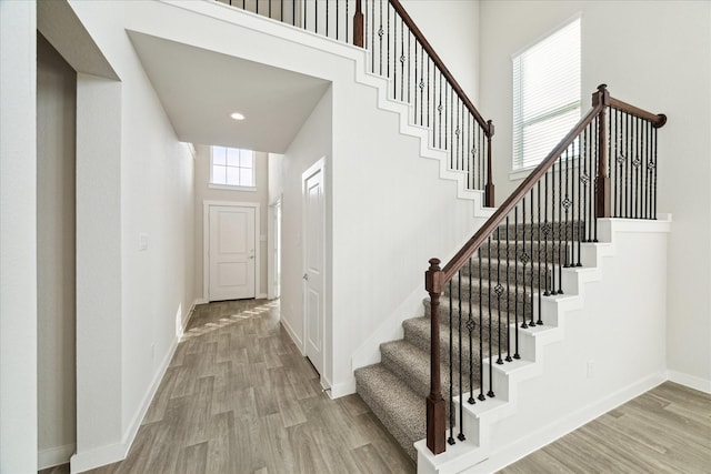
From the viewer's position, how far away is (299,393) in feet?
8.34

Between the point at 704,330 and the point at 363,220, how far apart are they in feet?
9.89

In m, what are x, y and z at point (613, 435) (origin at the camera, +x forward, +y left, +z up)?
(1.95, -1.71, -1.32)

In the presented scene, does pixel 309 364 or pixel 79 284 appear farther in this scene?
pixel 309 364

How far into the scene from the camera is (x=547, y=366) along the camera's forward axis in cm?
188

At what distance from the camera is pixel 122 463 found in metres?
1.78

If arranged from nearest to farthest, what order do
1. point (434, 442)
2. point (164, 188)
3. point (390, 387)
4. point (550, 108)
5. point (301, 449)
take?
point (434, 442) → point (301, 449) → point (390, 387) → point (164, 188) → point (550, 108)

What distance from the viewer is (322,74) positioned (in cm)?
242

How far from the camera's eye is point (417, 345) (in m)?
2.57

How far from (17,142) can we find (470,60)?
5.28 m

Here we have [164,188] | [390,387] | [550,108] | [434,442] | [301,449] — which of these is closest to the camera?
[434,442]

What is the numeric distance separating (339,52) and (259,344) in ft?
10.9

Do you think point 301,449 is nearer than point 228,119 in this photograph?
Yes

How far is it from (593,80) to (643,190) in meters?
1.38

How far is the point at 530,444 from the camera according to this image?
5.99 ft

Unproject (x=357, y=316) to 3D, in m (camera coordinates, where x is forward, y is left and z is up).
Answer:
(2.60, -0.01, -0.71)

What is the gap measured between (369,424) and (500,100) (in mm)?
4457

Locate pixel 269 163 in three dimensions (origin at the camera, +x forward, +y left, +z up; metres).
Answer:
(6.47, 1.90, 1.62)

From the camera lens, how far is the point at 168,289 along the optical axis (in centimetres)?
319

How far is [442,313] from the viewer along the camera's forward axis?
8.59 feet

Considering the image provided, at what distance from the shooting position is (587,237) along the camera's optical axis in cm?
229

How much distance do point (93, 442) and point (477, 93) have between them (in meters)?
5.73
